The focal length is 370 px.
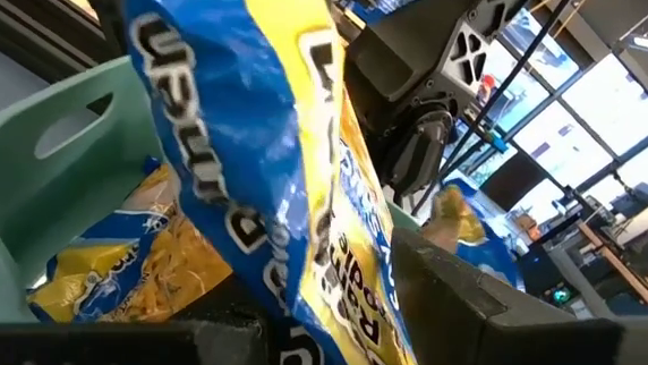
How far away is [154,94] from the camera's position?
1.95 inches

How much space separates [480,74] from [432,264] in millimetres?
182

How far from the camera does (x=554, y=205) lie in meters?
3.86

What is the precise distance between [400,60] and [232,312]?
18.8 cm

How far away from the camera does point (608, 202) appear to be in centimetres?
358.8

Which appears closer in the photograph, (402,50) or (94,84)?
(94,84)

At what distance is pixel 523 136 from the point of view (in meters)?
4.05

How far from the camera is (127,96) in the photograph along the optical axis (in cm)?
15.5

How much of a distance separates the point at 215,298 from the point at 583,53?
4821 mm

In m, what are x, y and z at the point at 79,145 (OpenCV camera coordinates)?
(-0.094, -0.014, 0.141)

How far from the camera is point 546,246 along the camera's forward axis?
3.36 m

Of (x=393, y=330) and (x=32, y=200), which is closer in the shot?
(x=393, y=330)

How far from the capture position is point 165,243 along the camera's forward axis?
4.99 inches

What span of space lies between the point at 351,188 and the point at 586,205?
4.32 metres

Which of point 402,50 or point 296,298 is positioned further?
point 402,50

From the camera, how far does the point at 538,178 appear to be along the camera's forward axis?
4.21 m

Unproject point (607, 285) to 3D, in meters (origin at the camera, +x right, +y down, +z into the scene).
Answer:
(2.124, 0.768, 2.781)

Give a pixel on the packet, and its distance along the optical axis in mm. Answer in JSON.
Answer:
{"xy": [289, 210], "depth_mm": 59}
